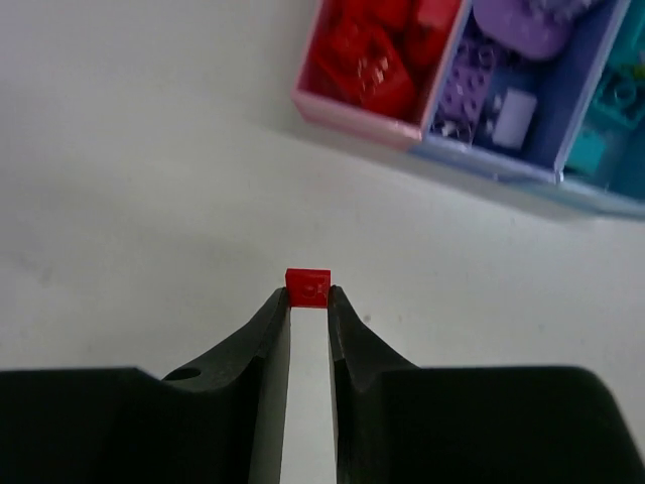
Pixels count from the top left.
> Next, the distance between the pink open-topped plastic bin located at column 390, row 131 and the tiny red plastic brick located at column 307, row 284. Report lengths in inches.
4.6
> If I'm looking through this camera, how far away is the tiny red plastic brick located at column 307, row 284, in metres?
0.143
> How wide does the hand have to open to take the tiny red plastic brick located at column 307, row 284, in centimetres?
1.5
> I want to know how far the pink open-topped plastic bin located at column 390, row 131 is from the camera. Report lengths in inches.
8.7
